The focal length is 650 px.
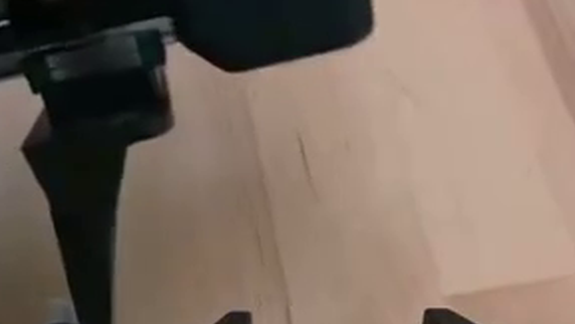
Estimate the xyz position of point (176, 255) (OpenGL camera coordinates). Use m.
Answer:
(-0.033, -0.028, -0.192)

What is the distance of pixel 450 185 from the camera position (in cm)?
21.0

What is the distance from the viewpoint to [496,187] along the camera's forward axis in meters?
0.211

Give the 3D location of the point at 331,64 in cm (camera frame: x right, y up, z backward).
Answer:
(1.5, 3.4, -23.2)

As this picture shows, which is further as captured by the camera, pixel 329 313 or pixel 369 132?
pixel 369 132

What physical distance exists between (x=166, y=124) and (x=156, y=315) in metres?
0.073

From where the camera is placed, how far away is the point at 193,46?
121 millimetres

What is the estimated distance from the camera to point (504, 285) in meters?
0.193

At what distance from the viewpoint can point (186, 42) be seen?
0.398 ft

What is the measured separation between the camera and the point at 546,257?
0.653 feet

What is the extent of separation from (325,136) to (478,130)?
0.173ft

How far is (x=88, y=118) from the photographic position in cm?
13.0

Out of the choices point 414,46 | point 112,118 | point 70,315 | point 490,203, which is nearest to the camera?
point 112,118

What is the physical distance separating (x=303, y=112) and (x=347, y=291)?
6.5 centimetres

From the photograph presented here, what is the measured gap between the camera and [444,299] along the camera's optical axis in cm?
19.0

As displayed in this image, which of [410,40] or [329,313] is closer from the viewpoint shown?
[329,313]

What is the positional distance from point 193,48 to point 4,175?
0.111m

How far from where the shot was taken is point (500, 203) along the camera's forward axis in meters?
0.208

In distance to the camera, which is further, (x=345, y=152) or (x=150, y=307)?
(x=345, y=152)

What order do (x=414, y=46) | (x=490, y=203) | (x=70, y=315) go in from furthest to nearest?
(x=414, y=46) > (x=490, y=203) > (x=70, y=315)

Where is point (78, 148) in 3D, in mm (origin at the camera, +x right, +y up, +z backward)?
(-42, 3, -131)

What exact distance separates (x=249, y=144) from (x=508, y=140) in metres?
0.087

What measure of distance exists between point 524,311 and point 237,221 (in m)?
0.090
